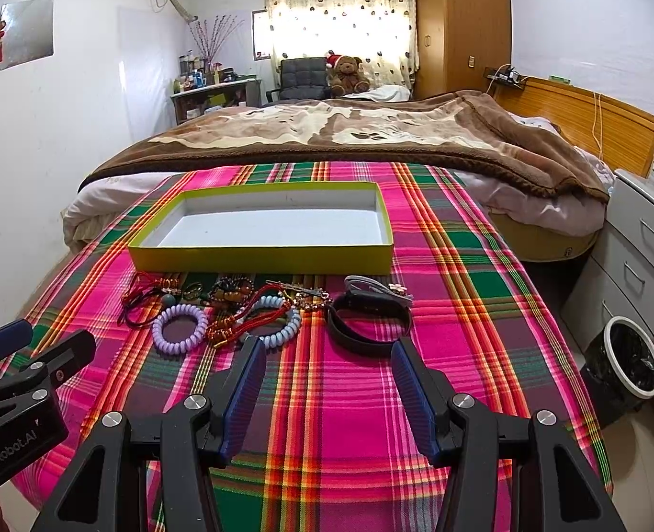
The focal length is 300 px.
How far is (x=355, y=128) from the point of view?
3.559 feet

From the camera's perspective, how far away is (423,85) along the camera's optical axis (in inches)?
81.81

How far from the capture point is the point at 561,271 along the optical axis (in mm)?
896

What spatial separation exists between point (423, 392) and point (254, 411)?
125 mm

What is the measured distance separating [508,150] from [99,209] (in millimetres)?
1331

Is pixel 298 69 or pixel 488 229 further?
pixel 298 69

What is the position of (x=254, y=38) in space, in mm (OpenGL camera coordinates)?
(-675, 2131, -2087)

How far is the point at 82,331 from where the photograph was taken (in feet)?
0.361

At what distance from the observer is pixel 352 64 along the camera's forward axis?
2.172 meters

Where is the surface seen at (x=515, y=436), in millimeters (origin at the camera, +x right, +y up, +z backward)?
(53, -47, -59)

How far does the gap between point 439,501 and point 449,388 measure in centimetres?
9.7

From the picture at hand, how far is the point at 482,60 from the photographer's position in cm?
149.9

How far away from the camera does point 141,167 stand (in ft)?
2.228

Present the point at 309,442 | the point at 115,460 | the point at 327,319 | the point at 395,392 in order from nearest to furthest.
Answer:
the point at 115,460 < the point at 309,442 < the point at 395,392 < the point at 327,319

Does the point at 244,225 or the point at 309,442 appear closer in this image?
the point at 309,442

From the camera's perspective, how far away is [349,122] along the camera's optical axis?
45.85 inches

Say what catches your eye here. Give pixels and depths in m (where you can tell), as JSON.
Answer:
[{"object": "light blue coil bracelet", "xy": [280, 327]}, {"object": "black band", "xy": [369, 327]}, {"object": "purple coil bracelet", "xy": [180, 323]}, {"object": "bin", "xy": [632, 363]}, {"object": "yellow-rimmed tray", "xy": [261, 252], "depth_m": 0.258}]

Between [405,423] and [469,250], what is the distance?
210 millimetres
